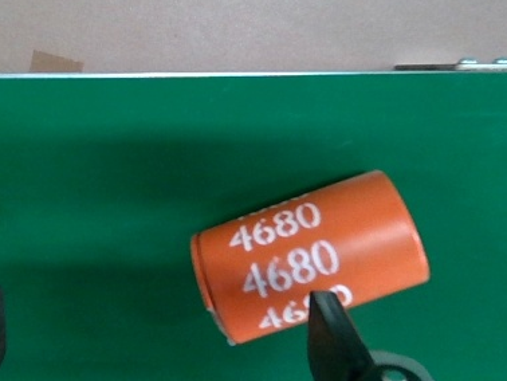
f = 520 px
Input: Test item: indicate whether the orange cylinder at [345, 239] is located left or right of the gripper.
Output: Right.
Input: Gripper aimed at the green tray at [74, 185], within 3 cm? Reply YES or NO.
Output: NO.
Input: what's the forward distance to the green tray at [74, 185] from the fingertips along the gripper's axis
Output: 6.5 cm.
Input: Estimate how much forward motion is left before the fingertips come level with the orange cylinder at [345, 239].
Output: 3.0 cm.
Input: How much up or down, in gripper terms, separates the jaws' aim from the orange cylinder at [345, 239]?
Output: Up by 1.0 cm.
